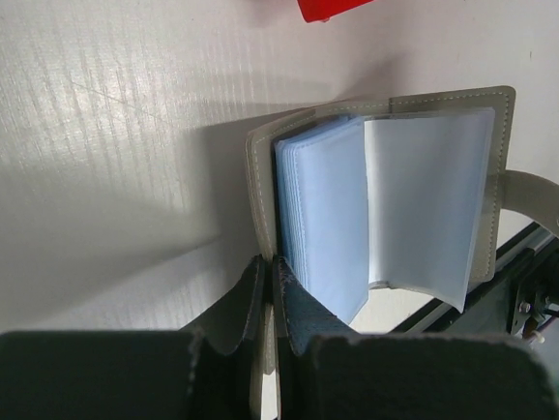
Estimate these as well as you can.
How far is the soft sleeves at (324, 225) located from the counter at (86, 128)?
approximately 9.1 cm
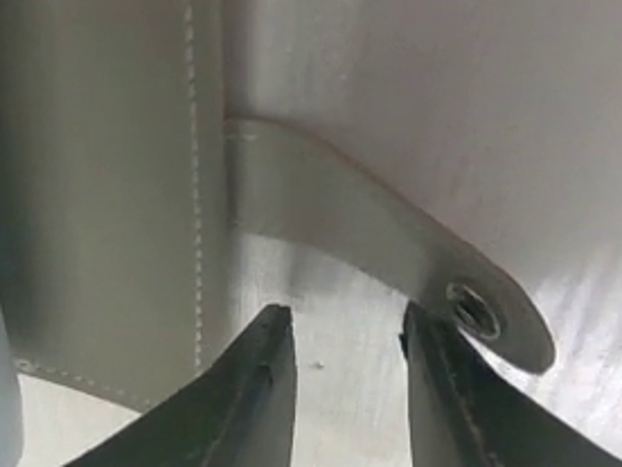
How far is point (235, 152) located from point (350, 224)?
approximately 2.2 cm
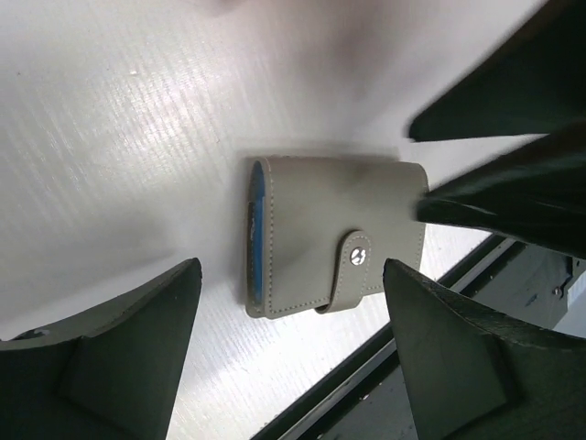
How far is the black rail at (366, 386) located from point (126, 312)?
approximately 20.5 cm
